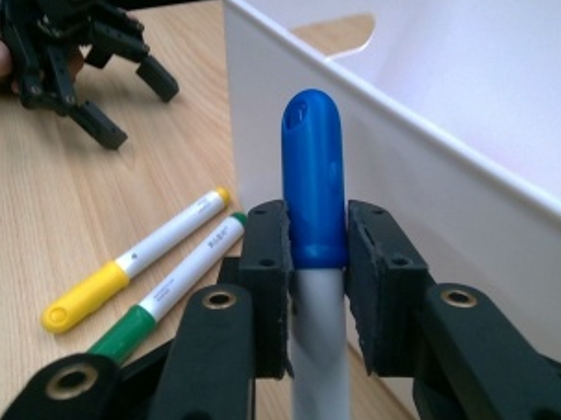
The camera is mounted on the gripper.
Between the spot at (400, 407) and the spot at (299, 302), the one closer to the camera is the spot at (299, 302).
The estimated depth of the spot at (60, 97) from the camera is 0.29 m.
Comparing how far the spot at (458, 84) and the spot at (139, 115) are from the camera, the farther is the spot at (139, 115).
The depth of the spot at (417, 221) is 0.13 m.
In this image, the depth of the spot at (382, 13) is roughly 0.27 m.
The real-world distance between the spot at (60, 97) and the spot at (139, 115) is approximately 0.08 m.
